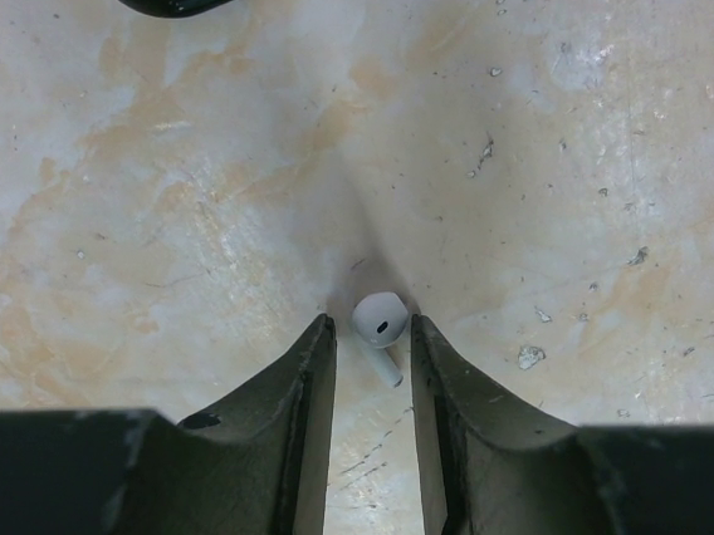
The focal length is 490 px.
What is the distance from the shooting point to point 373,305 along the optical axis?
0.145m

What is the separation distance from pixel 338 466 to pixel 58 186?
0.128 m

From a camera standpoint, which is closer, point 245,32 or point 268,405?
point 268,405

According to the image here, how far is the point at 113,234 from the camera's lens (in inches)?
5.76

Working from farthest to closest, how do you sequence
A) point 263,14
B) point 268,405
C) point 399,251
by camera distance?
point 399,251, point 263,14, point 268,405

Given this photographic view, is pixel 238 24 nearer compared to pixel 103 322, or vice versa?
pixel 238 24

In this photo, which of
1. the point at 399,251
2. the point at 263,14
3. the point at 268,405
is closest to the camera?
the point at 268,405

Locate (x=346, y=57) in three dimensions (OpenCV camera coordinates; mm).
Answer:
(-3, -52, 121)

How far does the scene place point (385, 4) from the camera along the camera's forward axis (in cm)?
11.6

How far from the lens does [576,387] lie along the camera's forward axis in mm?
155

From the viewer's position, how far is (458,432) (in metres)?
0.068

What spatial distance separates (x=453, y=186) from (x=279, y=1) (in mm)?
63

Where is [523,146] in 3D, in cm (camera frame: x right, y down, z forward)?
(4.3, -3.2, 12.6)

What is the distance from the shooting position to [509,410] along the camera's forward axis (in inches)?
3.10

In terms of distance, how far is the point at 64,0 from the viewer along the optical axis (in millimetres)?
122

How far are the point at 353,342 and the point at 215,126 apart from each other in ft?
0.246

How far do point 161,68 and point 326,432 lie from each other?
0.329ft

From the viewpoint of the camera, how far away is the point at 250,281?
14.9 centimetres

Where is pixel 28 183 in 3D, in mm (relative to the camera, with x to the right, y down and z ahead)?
(-94, -24, 142)

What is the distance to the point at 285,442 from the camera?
0.228 ft

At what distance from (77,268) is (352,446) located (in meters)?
0.107

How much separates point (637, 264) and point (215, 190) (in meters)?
0.121

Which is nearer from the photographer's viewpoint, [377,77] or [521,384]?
[377,77]
